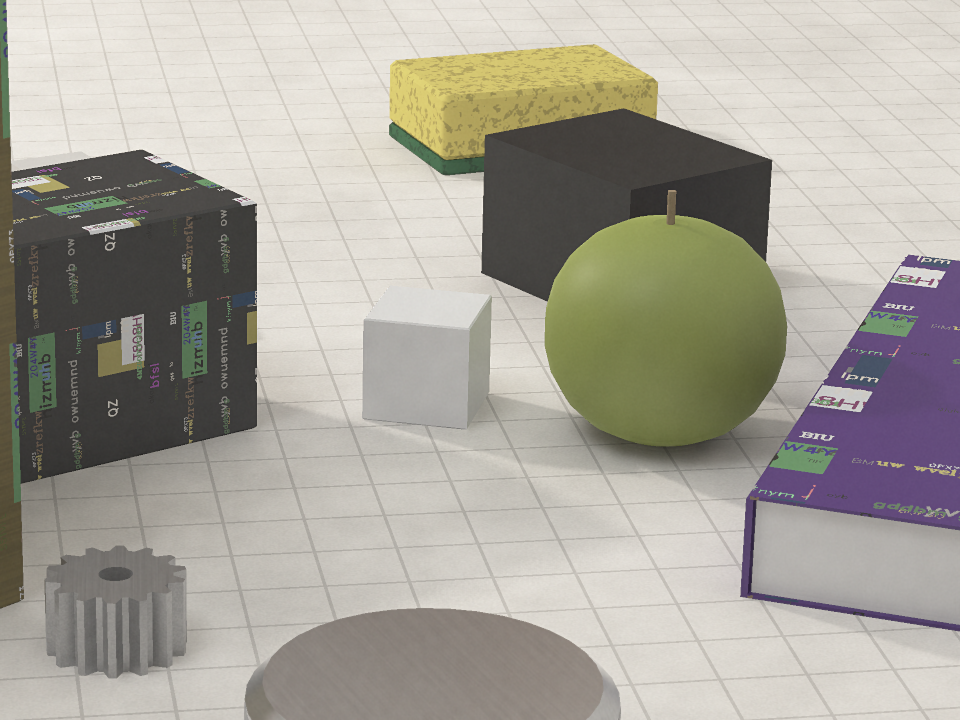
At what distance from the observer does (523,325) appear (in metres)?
1.019

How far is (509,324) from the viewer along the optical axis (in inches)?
40.13

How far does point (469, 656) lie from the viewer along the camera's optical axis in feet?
2.296

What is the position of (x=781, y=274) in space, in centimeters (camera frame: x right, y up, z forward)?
(10.6, 3.0, 107.6)

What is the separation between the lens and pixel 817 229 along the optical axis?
112.6cm

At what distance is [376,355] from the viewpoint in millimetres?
926

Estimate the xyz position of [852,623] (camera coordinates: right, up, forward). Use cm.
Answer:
(9.8, -7.0, 80.4)

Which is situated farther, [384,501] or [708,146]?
[708,146]

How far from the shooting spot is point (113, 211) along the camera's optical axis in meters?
0.886

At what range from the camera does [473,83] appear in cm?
118.6

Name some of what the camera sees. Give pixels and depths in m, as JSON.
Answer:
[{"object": "cube", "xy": [426, 357], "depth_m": 0.922}]

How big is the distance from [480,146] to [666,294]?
309 mm

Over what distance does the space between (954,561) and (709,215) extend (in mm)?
249

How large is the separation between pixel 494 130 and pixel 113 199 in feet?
1.007

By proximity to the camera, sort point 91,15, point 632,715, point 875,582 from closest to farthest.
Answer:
point 632,715, point 875,582, point 91,15

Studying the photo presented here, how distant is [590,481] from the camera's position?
0.892 meters

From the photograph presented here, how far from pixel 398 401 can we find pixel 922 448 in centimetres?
17.1
